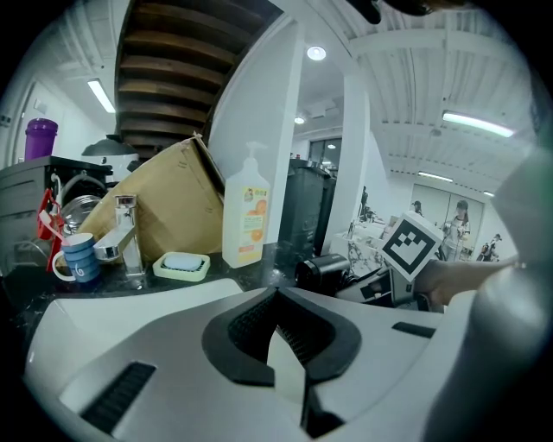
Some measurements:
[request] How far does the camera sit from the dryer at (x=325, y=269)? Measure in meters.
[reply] 0.247
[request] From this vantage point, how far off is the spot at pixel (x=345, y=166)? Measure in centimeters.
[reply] 116.1
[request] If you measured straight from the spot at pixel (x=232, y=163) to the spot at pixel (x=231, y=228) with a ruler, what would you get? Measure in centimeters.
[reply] 104.6
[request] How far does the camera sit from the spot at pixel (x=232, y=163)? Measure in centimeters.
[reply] 113.0
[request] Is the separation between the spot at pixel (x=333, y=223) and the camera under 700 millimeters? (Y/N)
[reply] N
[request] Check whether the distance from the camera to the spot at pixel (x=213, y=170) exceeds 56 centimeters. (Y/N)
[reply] N
